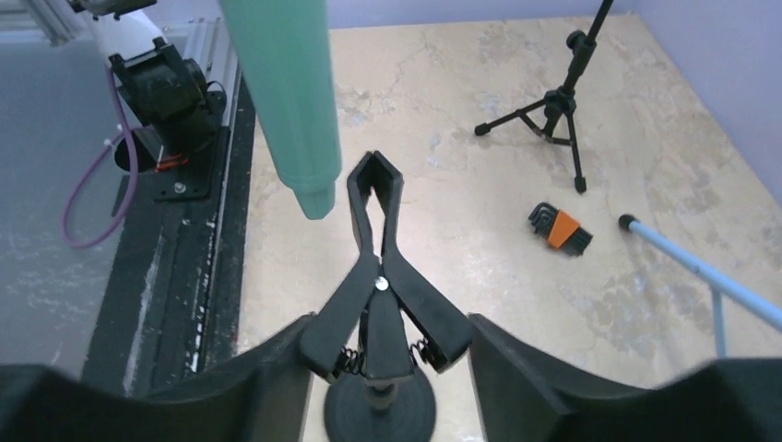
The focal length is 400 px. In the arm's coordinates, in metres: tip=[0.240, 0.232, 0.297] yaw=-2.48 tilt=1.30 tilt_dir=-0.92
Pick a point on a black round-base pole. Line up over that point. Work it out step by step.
Black round-base pole: at (357, 424)
Spot straight below the gripper: (391, 324)
Error right in the image: about -0.027 m
Error up in the image: about -0.004 m
Image right, in the arm's axes = (cos(yaw), sin(yaw)) = (cos(-2.48), sin(-2.48)) = (-0.789, -0.614)
Image up, in the arm's axes = (-sin(yaw), cos(yaw)) = (0.614, -0.789)
Move = error right * image right + error up * image up = -0.027 * (-0.789, -0.614) + (-0.004) * (0.614, -0.789) = (0.019, 0.020) m
Target = tip + move = (0.240, 0.232) + (0.019, 0.020) = (0.259, 0.252) m
Length of the move = sqrt(0.019^2 + 0.020^2) = 0.028 m
Lined up to begin with (within 0.02 m)? 0.028 >= 0.02, so no
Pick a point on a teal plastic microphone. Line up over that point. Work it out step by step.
Teal plastic microphone: at (278, 29)
Spot straight below the gripper: (391, 324)
Error right in the image: about -0.036 m
Error up in the image: about 0.069 m
Image right, in the arm's axes = (cos(yaw), sin(yaw)) = (cos(-2.48), sin(-2.48)) = (-0.789, -0.614)
Image up, in the arm's axes = (-sin(yaw), cos(yaw)) = (0.614, -0.789)
Move = error right * image right + error up * image up = -0.036 * (-0.789, -0.614) + 0.069 * (0.614, -0.789) = (0.071, -0.032) m
Target = tip + move = (0.240, 0.232) + (0.071, -0.032) = (0.311, 0.200) m
Length of the move = sqrt(0.071^2 + (-0.032)^2) = 0.078 m
Lined up to begin with (within 0.02 m)? 0.078 >= 0.02, so no
